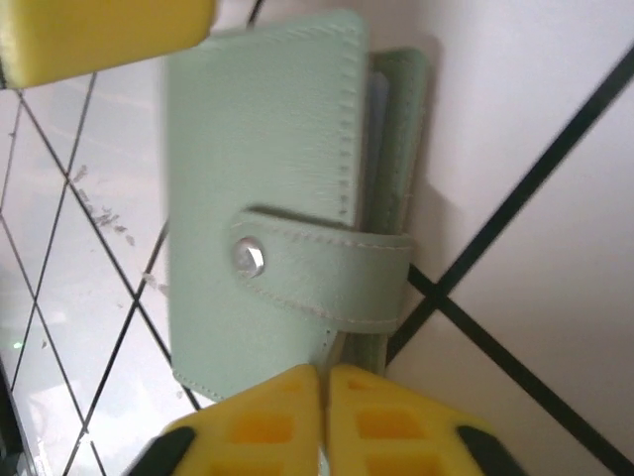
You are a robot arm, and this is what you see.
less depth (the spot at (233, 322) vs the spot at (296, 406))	The spot at (296, 406).
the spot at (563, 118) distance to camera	7.4 cm.
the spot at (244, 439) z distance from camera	7.1 cm.
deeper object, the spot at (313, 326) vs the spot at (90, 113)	The spot at (90, 113).
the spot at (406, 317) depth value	9.6 cm.
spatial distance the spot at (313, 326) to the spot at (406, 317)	2.3 cm.
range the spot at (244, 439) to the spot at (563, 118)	8.5 cm.
